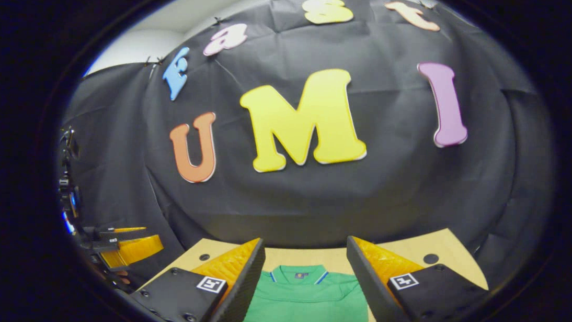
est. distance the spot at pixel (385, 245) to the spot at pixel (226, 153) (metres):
0.684
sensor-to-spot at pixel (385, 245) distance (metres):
0.445
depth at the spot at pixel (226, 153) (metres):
0.582
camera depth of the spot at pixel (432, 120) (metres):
0.347
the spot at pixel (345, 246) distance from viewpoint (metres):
0.530
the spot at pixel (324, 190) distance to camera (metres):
0.501
